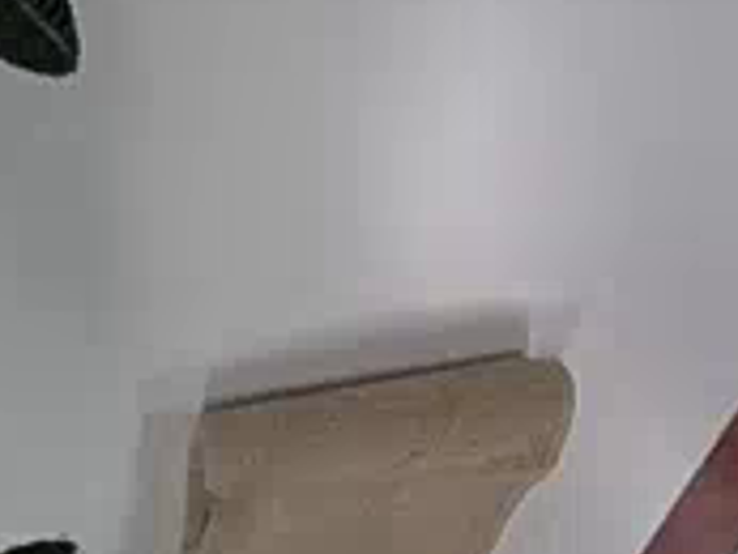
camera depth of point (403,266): 14.1 inches
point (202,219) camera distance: 11.8 inches
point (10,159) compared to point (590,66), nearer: Point (10,159)
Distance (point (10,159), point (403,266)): 5.9 inches
